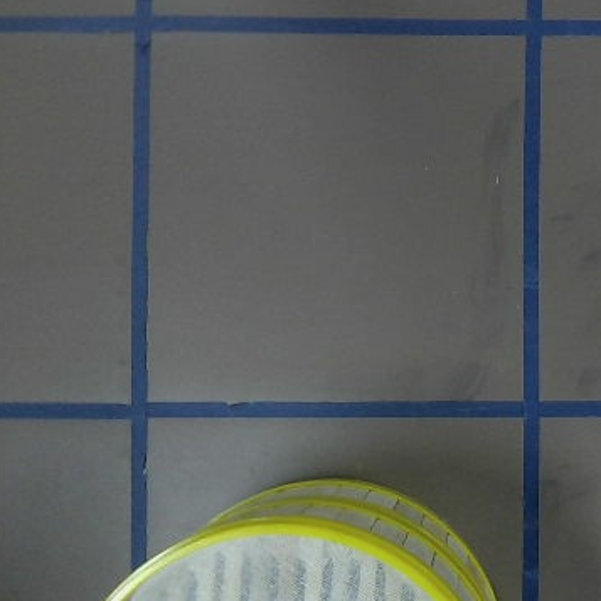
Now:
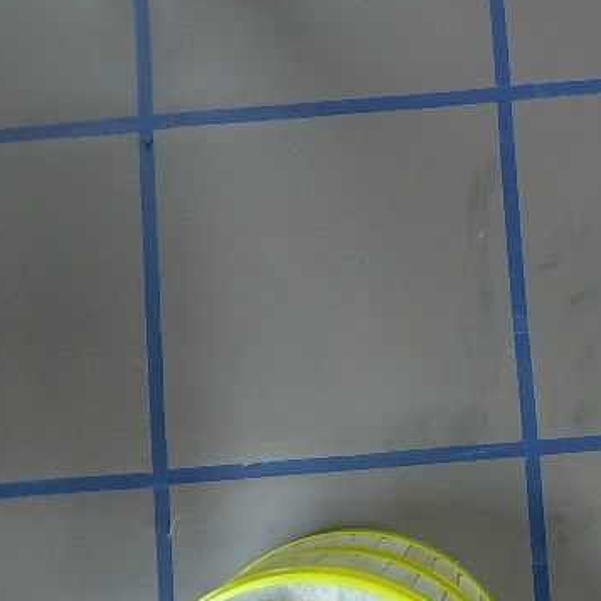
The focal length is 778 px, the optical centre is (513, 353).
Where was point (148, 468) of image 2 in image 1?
[126, 399]
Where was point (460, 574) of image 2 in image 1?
[448, 534]
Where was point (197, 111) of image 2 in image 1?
[200, 17]
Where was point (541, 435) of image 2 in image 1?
[542, 396]
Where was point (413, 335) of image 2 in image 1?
[417, 280]
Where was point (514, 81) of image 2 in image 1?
[545, 15]
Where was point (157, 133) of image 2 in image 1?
[155, 36]
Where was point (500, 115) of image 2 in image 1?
[528, 50]
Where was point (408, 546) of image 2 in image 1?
[396, 501]
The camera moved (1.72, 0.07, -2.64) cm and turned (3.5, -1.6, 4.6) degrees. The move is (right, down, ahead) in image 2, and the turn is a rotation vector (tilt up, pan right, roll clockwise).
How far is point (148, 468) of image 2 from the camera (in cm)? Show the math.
Match in image 1: (126, 399)
Lens distortion: small
Without the rotation = (126, 399) rotated by (-3.5, 1.6, -4.6) degrees = (157, 476)
Disparity in x = 157 - 148 = 9 px, too small to triangulate
Depth by eye ≈ 51.4 cm
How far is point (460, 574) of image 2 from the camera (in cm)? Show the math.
Match in image 1: (448, 534)
Lens distortion: small
Without the rotation = (448, 534) rotated by (-3.5, 1.6, -4.6) degrees = (486, 588)
Disparity in x = 486 - 460 = 26 px
Pixels from centre = 486 - 513 = -27 px
Depth = (focal length × move right - pixels from centre × move ahead) / disparity = (778 × 1.72 - (-27) × (-2.64)) / 26 = (1338.16 - 71.28) / 26 = 1266.88 / 26 = 48.7 cm
